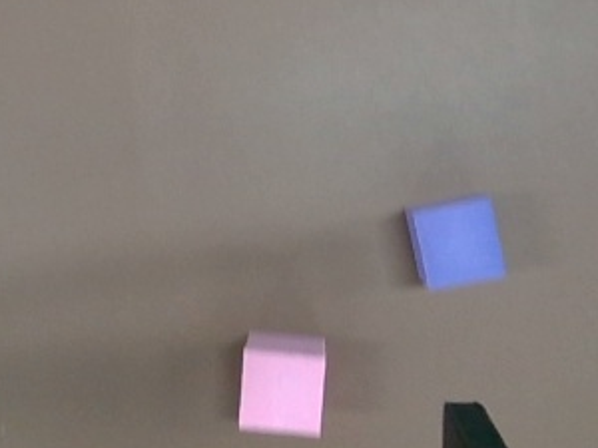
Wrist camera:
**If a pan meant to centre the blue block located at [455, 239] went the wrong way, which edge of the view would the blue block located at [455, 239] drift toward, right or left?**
right

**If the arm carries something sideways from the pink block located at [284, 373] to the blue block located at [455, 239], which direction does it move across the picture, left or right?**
right

